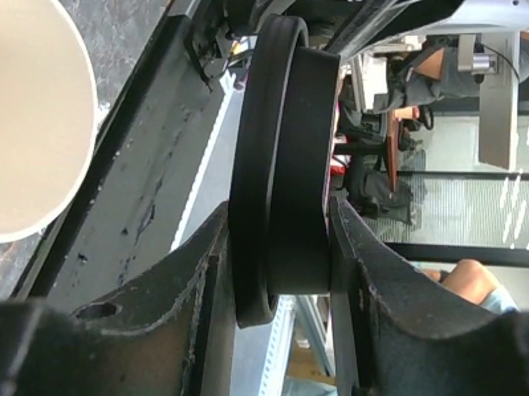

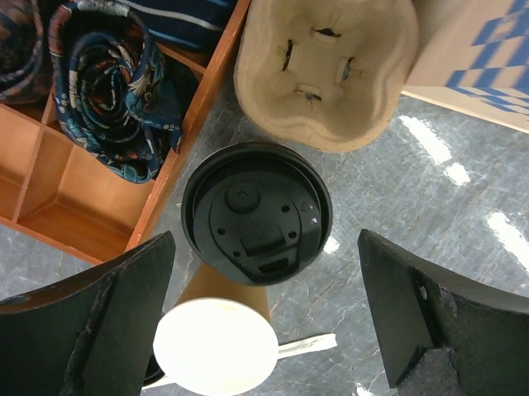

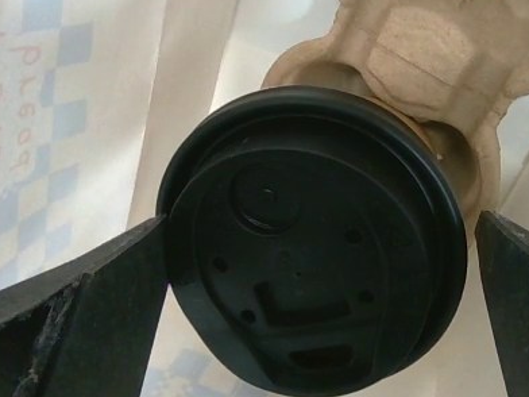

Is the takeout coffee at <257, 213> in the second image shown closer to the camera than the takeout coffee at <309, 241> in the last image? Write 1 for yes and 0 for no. 0
